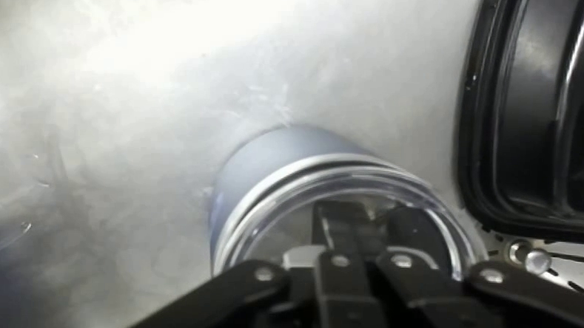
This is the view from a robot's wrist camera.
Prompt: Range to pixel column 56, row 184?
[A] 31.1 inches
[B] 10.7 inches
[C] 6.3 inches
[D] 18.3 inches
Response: [B]

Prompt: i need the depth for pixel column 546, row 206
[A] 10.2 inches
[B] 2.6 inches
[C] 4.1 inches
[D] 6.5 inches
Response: [A]

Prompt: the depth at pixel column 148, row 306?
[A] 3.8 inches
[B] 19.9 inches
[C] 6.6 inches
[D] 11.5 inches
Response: [D]

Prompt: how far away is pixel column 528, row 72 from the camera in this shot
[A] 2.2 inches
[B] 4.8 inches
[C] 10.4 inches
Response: [C]

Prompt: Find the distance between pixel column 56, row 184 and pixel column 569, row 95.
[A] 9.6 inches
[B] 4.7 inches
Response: [A]

